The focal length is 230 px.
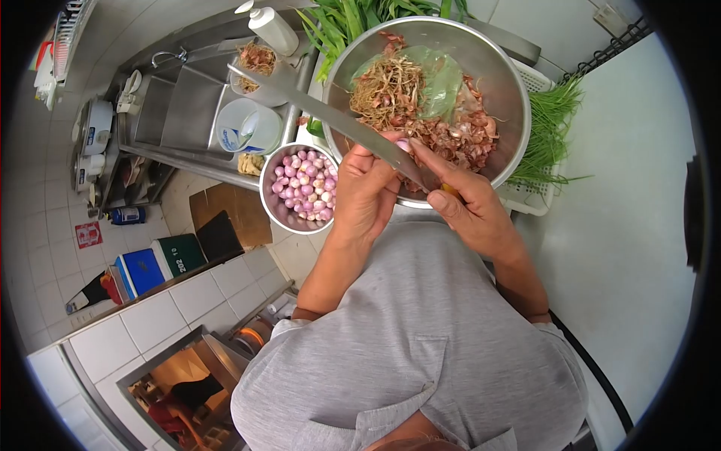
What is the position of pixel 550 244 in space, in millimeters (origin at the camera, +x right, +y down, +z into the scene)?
(446, 68, 367)

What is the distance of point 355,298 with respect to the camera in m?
0.30

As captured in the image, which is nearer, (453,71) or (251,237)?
(453,71)

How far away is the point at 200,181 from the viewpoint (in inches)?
67.87

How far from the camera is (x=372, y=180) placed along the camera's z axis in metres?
0.23

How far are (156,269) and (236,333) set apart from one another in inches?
39.62

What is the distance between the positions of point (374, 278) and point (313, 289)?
0.11 meters

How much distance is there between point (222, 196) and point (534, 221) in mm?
1938

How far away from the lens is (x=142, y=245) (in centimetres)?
128.1

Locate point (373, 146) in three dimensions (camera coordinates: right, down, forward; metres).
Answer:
(0.018, -0.053, 0.176)

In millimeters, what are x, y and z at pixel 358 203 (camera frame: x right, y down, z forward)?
(9, -11, 249)

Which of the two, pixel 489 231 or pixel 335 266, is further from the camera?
pixel 335 266

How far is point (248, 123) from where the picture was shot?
0.57 metres

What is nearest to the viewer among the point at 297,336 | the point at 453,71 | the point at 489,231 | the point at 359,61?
the point at 489,231

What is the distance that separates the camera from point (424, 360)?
17.9 centimetres

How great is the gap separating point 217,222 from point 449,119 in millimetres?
1870

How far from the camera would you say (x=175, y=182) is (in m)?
1.64

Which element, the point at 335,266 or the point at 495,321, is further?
the point at 335,266

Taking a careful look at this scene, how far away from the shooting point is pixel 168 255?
4.608 feet

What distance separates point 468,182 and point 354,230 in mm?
140

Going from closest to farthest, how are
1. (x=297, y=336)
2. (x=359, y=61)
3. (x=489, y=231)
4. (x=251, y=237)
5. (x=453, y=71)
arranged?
(x=489, y=231) < (x=297, y=336) < (x=453, y=71) < (x=359, y=61) < (x=251, y=237)

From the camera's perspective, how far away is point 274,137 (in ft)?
2.01

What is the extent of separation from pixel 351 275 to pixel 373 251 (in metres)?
0.07
